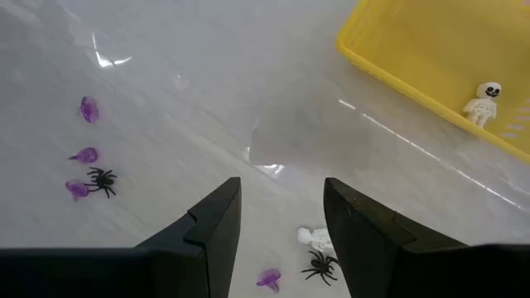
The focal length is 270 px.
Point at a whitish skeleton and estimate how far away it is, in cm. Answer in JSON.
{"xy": [315, 238], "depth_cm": 23.3}
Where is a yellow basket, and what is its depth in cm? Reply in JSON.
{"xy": [431, 58], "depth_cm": 20.7}
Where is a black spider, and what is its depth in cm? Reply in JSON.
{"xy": [102, 177], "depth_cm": 26.1}
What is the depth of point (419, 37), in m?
0.206
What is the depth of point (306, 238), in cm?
23.6
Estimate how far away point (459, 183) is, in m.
0.215
